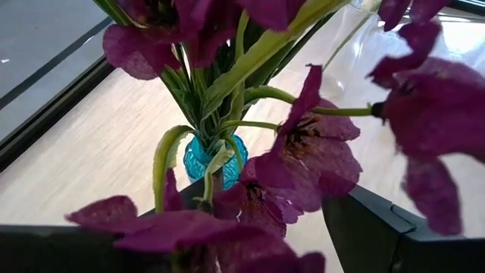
Fingertips to the green leaf at (271, 42): how far?
0.059 meters away.

